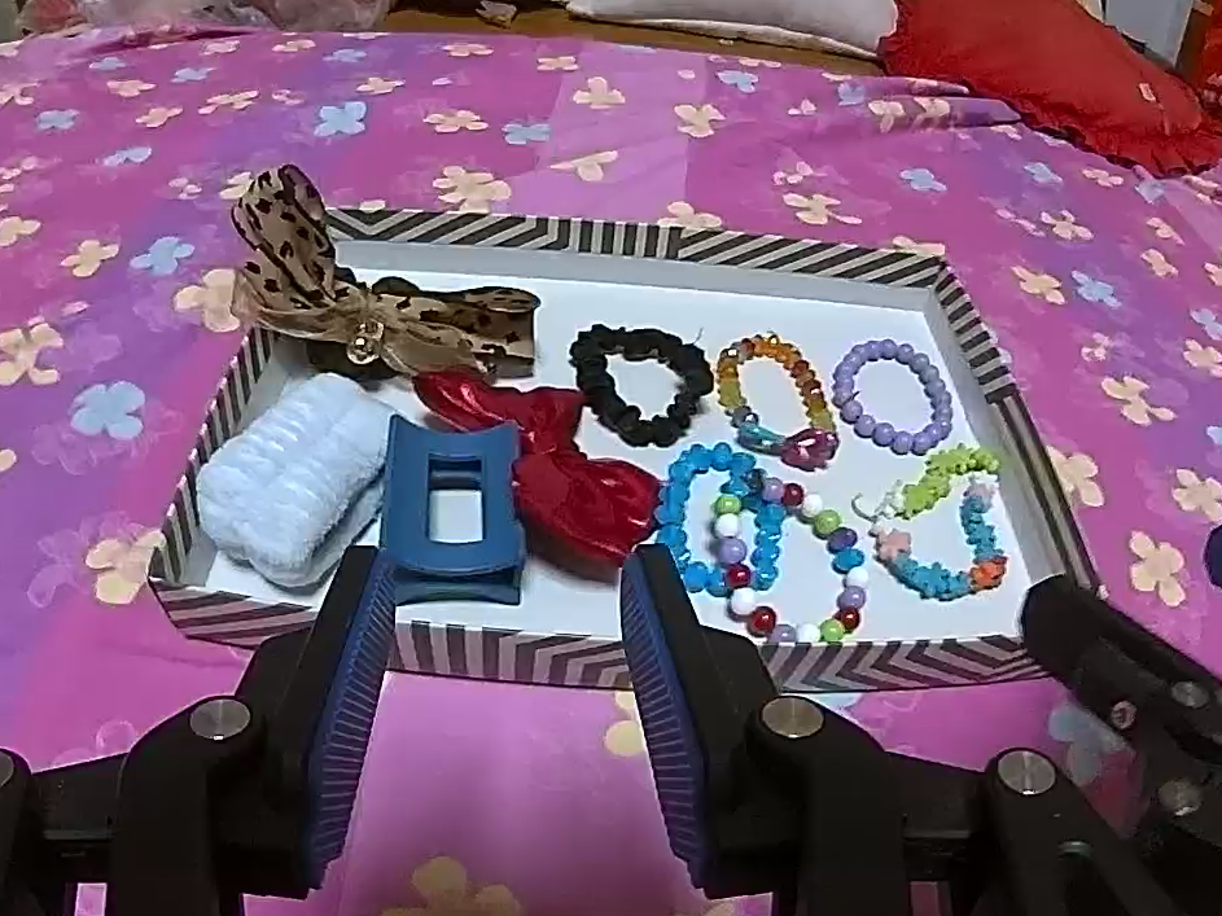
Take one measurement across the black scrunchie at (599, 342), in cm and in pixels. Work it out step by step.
Physical size ~ 5.6 cm
Opposite edges: (577, 382), (710, 392)
Size in the image = sqrt((710 - 577)**2 + (392 - 382)**2) = 133 px
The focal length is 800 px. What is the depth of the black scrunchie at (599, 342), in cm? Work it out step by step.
Depth = focal length * physical size / size in the image = 800 * 5.6 / 133 = 33.7 cm
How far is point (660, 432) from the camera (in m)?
0.319
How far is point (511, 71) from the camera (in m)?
0.643
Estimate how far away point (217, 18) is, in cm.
78.6
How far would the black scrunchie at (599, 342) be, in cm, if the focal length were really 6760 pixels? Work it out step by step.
Depth = focal length * physical size / size in the image = 6760 * 5.6 / 133 = 284.6 cm
